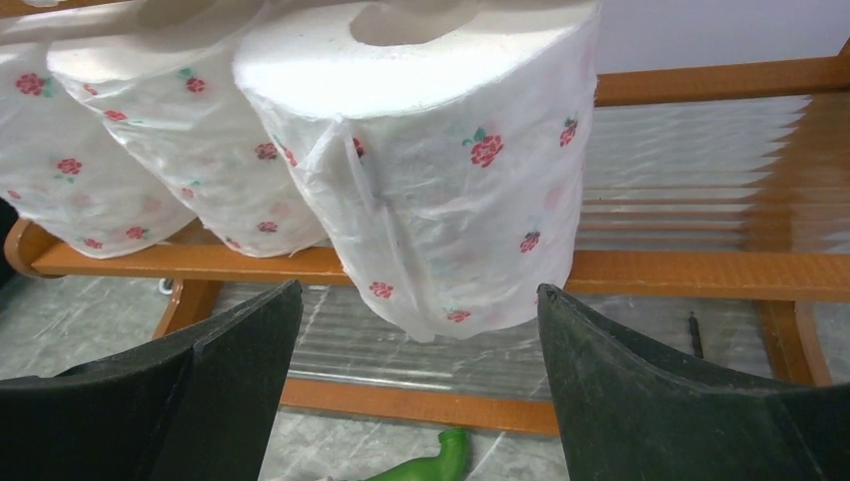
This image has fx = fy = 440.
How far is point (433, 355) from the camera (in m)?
0.35
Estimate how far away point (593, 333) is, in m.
0.10
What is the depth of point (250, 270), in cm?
23.4
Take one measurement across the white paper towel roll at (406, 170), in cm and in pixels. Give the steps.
Physical span ~ 9.4 cm
Endpoints: (293, 170), (582, 170)
Apparent span = 582 - 293 = 289 px
